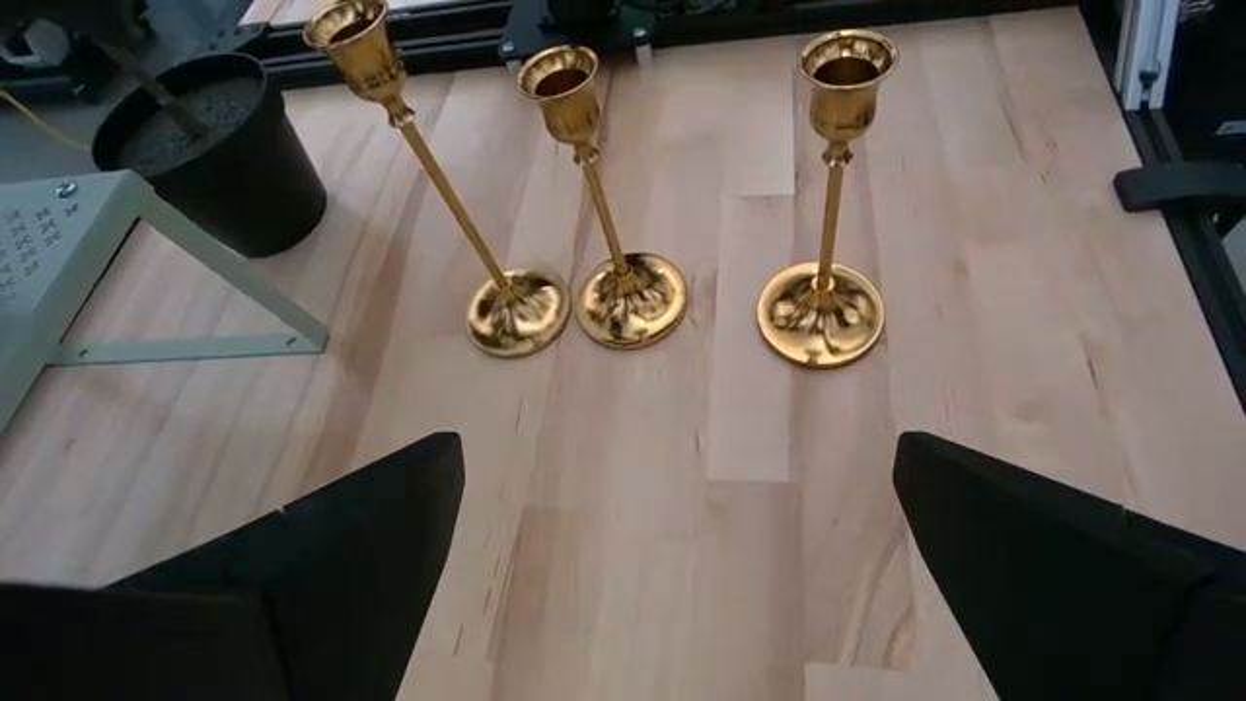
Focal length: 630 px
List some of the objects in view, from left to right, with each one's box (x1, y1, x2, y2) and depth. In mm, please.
1. gray metal stand: [0, 171, 327, 428]; 267 mm
2. black plant pot: [92, 55, 327, 257]; 408 mm
3. gold candlestick holder: [304, 0, 570, 358]; 378 mm
4. gold candlestick holder: [518, 47, 687, 349]; 364 mm
5. gold candlestick holder: [757, 29, 898, 368]; 335 mm

